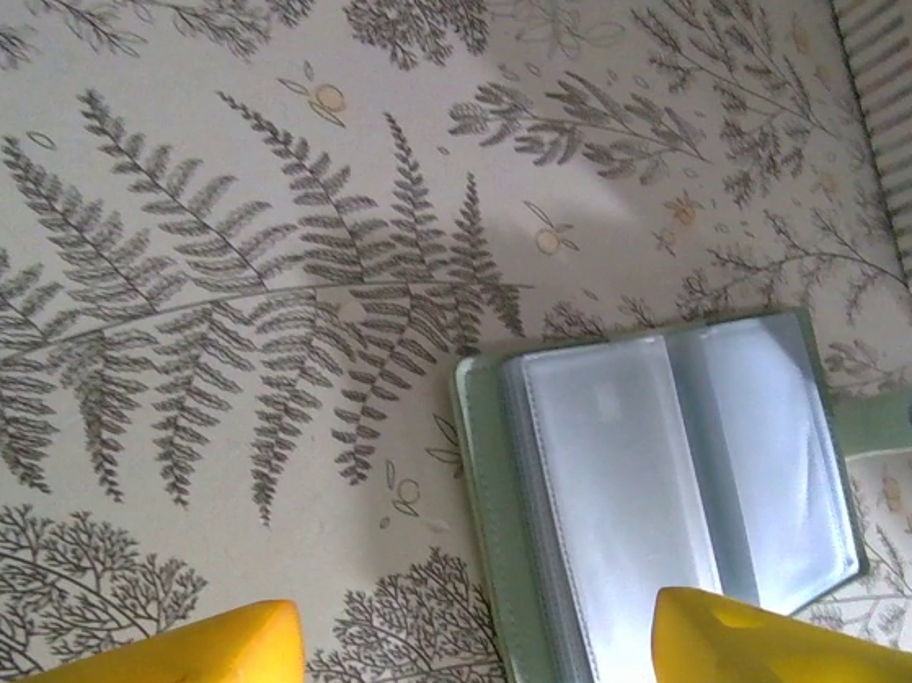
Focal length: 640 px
Q: how far are the fingertips from the fern-printed table cover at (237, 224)?
A) 154 millimetres B) 76 millimetres C) 54 millimetres D) 108 millimetres
A: D)
